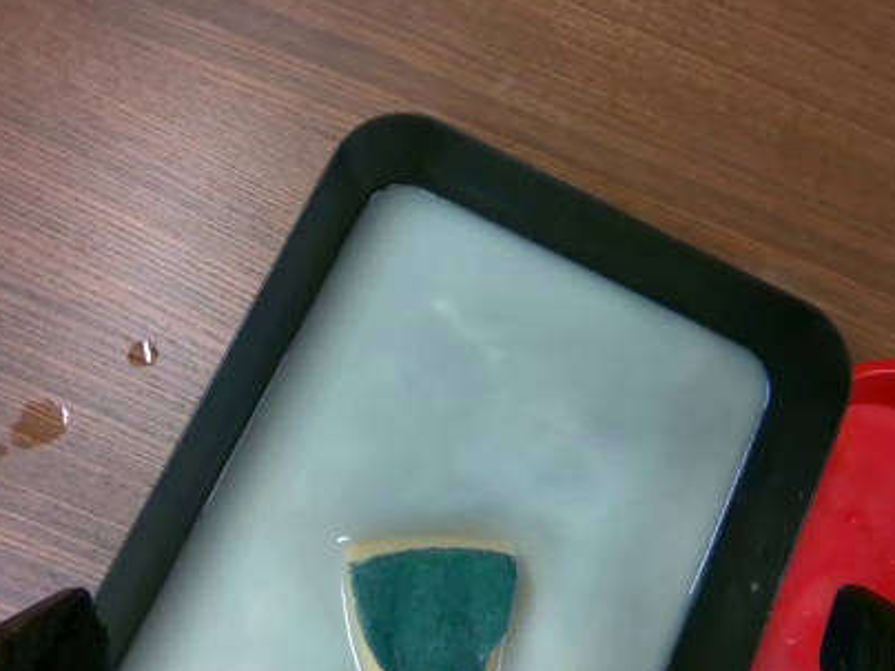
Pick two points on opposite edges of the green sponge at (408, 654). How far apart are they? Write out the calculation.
Real size: about 4.2 cm
Edges: (359, 654), (497, 654)
Apparent size = 497 - 359 = 138 px
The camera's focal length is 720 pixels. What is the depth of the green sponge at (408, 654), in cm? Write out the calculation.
Distance from the camera = focal length * real size / apparent size = 720 * 4.2 / 138 = 21.9 cm
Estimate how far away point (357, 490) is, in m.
0.25
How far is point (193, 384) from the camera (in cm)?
25.7
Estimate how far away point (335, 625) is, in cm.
24.6
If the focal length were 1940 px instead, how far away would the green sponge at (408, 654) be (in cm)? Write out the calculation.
Distance from the camera = focal length * real size / apparent size = 1940 * 4.2 / 138 = 59.0 cm
